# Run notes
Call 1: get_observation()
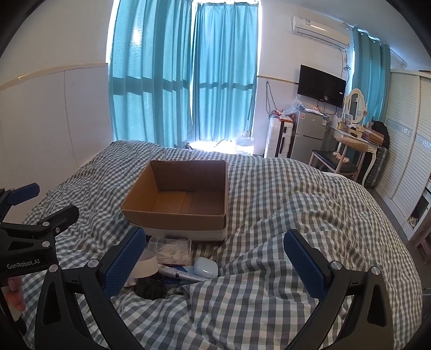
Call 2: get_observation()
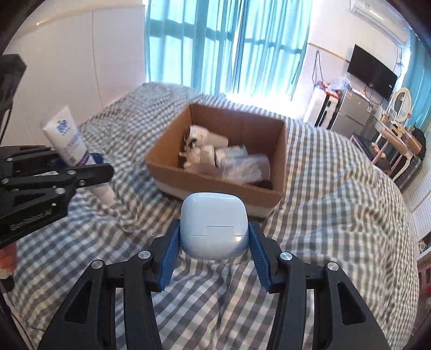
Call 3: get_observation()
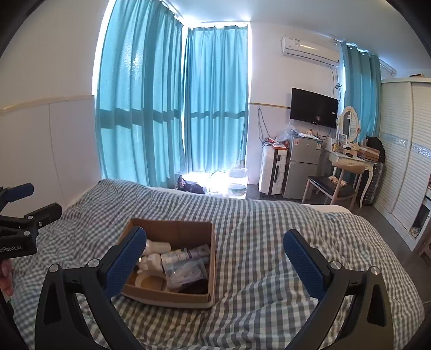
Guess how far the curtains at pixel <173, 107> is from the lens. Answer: roughly 1919mm
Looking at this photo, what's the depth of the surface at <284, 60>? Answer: roughly 1692mm
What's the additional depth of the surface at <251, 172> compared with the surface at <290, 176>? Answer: roughly 542mm
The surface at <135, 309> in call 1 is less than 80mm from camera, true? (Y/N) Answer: N
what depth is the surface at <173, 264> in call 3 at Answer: roughly 354mm
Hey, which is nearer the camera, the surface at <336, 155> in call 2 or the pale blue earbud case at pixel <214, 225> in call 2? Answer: the pale blue earbud case at pixel <214, 225> in call 2
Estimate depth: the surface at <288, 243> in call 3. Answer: roughly 95mm
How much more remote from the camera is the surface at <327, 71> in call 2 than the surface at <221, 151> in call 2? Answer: roughly 1010mm
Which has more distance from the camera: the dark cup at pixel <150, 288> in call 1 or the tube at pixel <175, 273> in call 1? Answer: the tube
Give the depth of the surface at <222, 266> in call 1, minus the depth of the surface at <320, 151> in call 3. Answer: -1441mm
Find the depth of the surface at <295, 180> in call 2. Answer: roughly 341mm
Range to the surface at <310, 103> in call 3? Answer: roughly 1785mm
